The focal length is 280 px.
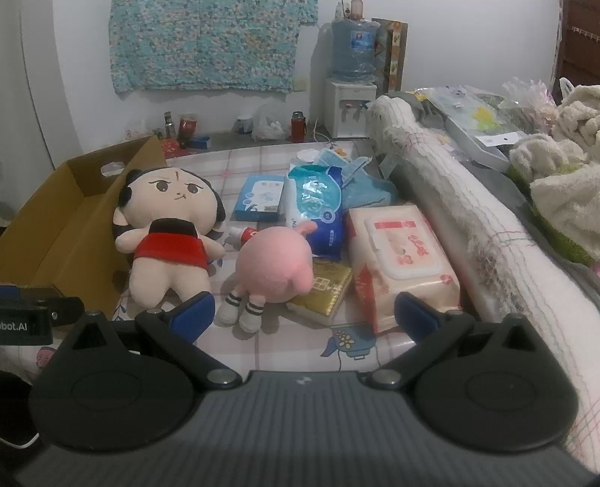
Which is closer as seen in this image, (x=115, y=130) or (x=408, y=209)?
(x=408, y=209)

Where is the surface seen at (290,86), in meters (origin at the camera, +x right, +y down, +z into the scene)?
(-0.092, -0.995, 1.591)

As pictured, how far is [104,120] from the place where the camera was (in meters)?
1.353

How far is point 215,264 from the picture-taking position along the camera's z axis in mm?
379

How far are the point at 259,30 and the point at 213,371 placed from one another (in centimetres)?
181.7

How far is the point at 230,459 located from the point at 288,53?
6.049 ft

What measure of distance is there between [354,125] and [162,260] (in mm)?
1593

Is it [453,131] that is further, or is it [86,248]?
[453,131]

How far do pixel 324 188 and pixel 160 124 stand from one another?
68.82 inches

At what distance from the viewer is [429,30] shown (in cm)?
130.5

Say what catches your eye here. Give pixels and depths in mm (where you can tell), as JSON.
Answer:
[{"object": "pink plush", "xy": [276, 264], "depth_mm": 263}, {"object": "blue wipes pack", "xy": [319, 214], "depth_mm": 362}, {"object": "small tube", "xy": [244, 235]}, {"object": "gold packet", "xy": [323, 296], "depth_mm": 301}]

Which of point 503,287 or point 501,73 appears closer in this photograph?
point 503,287

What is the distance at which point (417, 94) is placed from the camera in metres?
0.571

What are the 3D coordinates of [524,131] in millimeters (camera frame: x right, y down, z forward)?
(474, -238, 431)

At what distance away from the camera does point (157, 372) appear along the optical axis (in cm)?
5.4

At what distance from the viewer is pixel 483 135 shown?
0.432 meters

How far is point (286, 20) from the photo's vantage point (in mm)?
1285

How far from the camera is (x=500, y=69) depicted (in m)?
1.462
